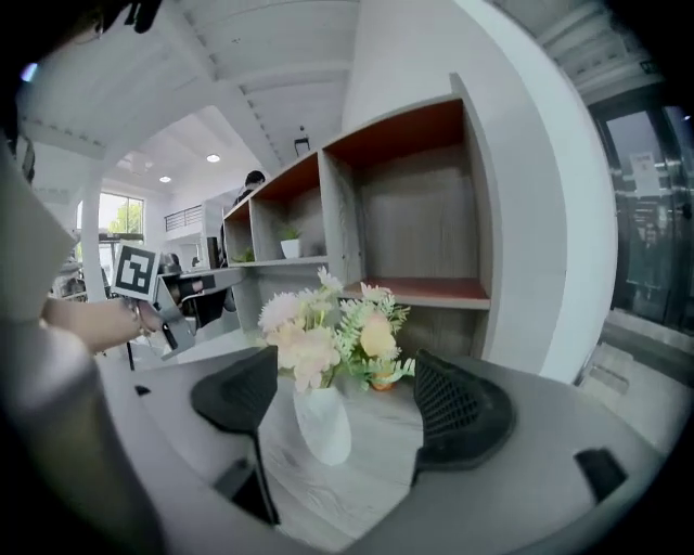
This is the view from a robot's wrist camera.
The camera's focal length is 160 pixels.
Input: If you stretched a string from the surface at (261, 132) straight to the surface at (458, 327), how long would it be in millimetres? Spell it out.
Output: two thousand nine hundred one millimetres
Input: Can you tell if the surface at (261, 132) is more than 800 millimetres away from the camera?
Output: yes
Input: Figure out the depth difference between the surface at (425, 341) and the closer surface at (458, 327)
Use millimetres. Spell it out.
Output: forty-eight millimetres
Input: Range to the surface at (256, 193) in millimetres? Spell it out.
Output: four hundred seventeen millimetres
